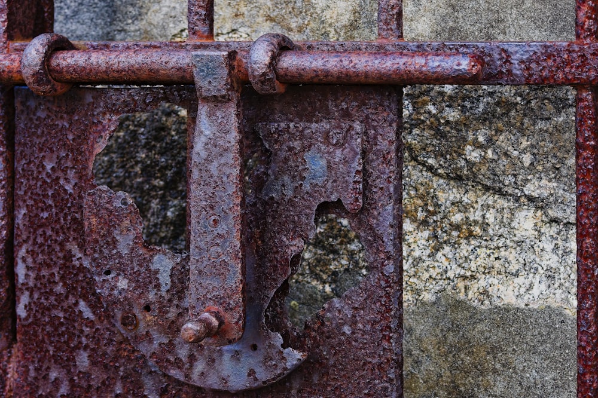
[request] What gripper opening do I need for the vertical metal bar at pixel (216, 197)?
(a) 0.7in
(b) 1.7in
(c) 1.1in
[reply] c
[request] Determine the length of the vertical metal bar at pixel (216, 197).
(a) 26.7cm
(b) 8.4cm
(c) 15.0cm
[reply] c
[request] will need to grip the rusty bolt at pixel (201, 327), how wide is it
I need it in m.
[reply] 0.010m
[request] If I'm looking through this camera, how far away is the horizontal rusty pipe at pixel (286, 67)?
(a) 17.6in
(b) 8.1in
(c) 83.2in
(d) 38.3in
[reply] a
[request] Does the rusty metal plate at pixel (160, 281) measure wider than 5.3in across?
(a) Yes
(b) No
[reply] a
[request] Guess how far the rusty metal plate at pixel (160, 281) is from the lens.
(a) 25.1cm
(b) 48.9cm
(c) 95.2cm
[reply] b
